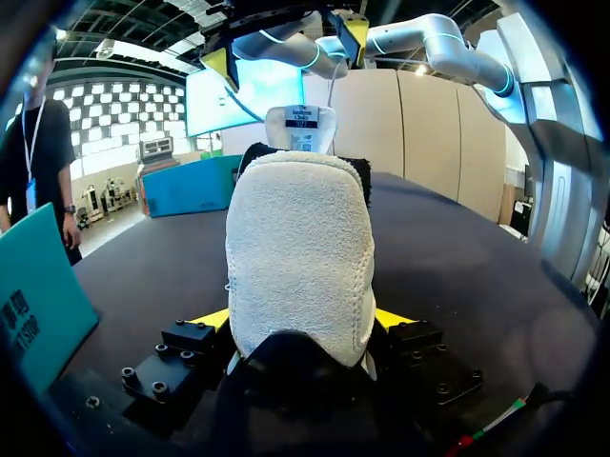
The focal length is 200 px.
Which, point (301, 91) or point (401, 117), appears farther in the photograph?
point (401, 117)

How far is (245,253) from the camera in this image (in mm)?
70

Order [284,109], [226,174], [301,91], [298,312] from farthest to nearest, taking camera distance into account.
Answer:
[301,91] > [226,174] > [284,109] > [298,312]

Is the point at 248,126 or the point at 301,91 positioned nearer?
the point at 301,91

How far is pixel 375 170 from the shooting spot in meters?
2.143

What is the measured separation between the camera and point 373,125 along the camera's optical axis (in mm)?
1916

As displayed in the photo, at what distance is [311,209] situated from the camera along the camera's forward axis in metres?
0.069

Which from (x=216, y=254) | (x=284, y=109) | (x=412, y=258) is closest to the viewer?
(x=284, y=109)

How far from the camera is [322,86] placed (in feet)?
6.167

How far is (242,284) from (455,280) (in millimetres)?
214

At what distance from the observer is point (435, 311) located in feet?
0.451

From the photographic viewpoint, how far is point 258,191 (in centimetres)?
7.1

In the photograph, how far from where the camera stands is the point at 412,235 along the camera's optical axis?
28.0cm

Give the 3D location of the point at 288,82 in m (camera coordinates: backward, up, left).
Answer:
(-1.274, 1.200, 0.121)

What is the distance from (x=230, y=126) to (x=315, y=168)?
67.15 inches

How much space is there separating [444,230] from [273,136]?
30.7cm

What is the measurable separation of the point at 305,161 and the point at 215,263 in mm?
221

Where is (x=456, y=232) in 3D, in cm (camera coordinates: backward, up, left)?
(-27.5, 0.1, -26.2)

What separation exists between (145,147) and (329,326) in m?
3.469

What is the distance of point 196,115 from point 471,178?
10.208ft

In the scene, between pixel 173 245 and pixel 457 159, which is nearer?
pixel 173 245

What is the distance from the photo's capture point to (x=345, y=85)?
1.791 m

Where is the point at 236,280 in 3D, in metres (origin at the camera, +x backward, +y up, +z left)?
(-0.070, -0.018, 0.025)
